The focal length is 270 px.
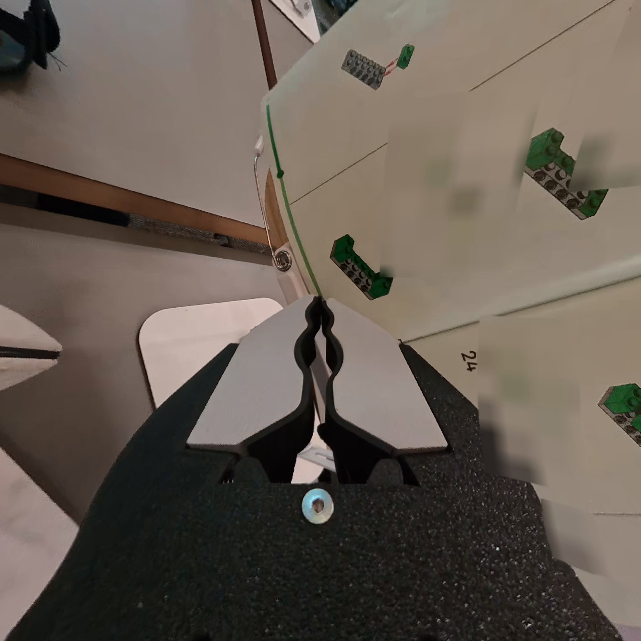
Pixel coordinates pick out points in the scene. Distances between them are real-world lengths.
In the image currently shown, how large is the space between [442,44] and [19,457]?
0.327 m

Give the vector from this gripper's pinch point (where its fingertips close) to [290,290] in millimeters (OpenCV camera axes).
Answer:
(-17, -7, 10)

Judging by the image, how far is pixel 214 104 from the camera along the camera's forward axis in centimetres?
30.9

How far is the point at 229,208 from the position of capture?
0.928ft

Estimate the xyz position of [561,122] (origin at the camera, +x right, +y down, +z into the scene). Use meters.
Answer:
(0.087, -0.072, 0.097)

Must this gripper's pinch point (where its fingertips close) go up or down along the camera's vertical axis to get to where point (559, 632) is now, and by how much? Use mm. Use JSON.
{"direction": "down", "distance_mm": 53}

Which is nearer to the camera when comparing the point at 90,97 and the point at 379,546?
the point at 379,546

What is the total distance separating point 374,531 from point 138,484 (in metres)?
0.048

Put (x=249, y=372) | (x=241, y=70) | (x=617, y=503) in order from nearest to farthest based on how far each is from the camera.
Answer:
(x=249, y=372), (x=617, y=503), (x=241, y=70)

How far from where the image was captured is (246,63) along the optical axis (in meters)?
0.370

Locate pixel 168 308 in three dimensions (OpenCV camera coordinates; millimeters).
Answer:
(-146, -11, 259)

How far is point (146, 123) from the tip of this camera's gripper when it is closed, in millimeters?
253

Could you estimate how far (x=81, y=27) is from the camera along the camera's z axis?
22.7 cm

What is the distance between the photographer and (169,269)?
271 mm

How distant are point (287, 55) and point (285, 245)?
1.657 ft

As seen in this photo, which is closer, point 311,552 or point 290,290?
point 311,552

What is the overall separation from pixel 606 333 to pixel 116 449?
305 mm

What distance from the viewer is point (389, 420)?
6.9 centimetres

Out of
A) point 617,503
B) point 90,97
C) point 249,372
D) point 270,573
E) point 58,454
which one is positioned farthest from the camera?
point 90,97

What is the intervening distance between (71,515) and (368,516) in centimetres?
24.3

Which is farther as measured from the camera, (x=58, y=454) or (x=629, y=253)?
(x=58, y=454)

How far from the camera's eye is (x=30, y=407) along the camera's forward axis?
7.20 inches

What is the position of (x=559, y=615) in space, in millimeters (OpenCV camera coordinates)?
(34, 42, 38)

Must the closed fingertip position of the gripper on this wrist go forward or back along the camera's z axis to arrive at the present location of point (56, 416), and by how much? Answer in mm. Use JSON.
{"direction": "forward", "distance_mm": 47}

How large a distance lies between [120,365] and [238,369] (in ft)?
0.654

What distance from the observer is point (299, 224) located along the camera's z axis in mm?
146

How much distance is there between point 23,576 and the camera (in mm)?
151
